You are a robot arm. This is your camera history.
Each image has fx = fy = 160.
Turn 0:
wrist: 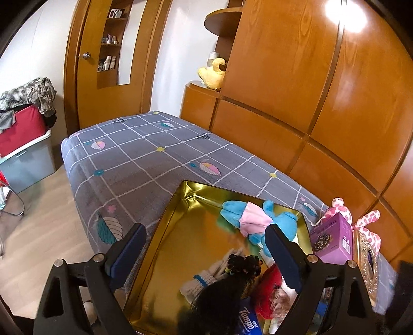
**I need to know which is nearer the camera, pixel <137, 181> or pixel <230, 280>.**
pixel <230, 280>

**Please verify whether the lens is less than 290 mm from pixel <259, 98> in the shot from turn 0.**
no

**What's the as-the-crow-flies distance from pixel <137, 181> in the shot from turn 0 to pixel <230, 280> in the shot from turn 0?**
296 mm

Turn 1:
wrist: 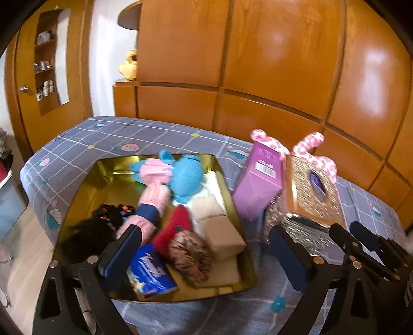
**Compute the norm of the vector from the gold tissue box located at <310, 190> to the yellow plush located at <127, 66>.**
877 mm

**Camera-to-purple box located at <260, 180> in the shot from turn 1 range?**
226 mm

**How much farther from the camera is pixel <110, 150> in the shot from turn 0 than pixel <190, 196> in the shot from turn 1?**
135 mm

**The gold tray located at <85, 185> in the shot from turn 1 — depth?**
253 mm

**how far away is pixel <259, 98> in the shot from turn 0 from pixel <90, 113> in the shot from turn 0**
1560 mm

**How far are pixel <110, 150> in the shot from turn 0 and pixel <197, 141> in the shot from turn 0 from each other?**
313 mm

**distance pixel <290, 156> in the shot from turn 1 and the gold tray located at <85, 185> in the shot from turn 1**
418 mm

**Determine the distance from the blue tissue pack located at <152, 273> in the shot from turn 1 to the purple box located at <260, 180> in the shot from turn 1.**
197 mm

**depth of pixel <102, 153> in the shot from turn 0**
401 mm

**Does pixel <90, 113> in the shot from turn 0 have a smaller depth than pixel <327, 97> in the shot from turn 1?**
no

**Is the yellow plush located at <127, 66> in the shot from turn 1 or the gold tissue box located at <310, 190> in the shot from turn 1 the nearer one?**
the gold tissue box

